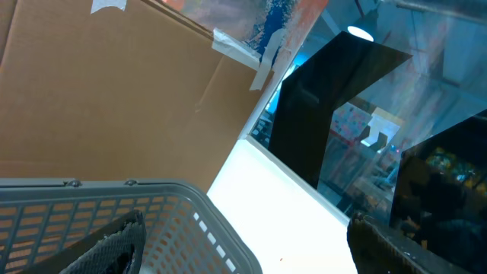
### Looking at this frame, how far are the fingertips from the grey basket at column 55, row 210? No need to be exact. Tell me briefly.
I'd put it at 44 cm.

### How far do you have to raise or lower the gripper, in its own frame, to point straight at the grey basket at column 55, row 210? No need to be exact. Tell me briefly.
Move the gripper 21 cm down.

